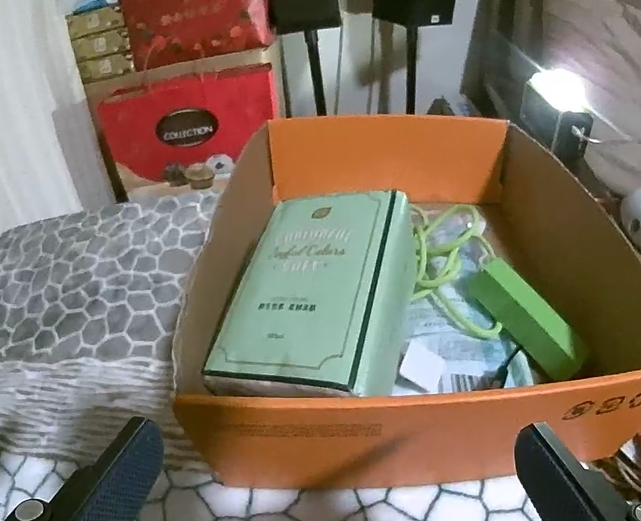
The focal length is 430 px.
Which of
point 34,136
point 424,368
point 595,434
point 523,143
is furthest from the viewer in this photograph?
point 34,136

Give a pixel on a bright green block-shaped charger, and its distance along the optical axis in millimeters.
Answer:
[527,323], 253 millimeters

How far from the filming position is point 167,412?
0.257 m

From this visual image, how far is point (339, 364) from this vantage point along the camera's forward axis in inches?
6.79

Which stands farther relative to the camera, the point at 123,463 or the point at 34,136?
the point at 34,136

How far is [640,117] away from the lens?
2.366 ft

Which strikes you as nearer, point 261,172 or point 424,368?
point 424,368

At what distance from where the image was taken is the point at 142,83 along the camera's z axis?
0.732 meters

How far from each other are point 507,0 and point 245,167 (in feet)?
3.217

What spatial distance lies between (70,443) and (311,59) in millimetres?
903

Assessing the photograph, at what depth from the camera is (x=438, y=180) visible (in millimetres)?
412

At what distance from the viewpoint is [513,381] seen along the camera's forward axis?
0.785 feet

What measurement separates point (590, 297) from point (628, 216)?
598mm

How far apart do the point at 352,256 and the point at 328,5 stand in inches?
29.73

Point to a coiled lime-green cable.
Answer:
(444,247)

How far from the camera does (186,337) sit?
0.190 m

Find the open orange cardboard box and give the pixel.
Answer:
(420, 441)

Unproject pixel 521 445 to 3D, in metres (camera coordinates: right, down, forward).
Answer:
(0.051, 0.046, 0.092)

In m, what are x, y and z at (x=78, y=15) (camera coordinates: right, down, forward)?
(-0.490, -0.505, 0.655)

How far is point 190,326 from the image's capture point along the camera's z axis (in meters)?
0.197
